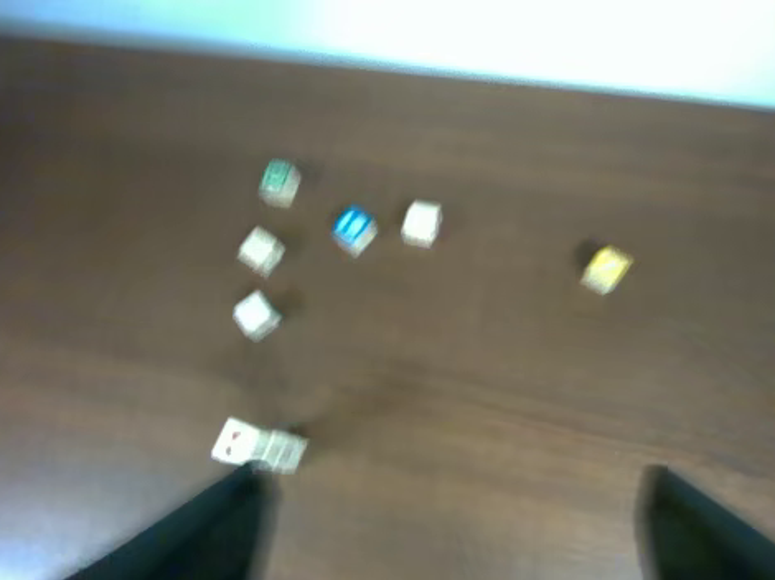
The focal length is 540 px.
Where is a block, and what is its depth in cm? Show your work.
Position in the image: (421, 223)
Edges: (416, 244), (427, 201)
Apparent size = √((427 - 416)² + (244 - 201)²) = 44 px
Actual size ≈ 4.9 cm
Depth = focal length × actual size / apparent size = 540 × 4.9 / 44 = 60.1 cm
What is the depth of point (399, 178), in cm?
62.9
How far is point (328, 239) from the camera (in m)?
0.607
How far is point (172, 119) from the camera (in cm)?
68.1
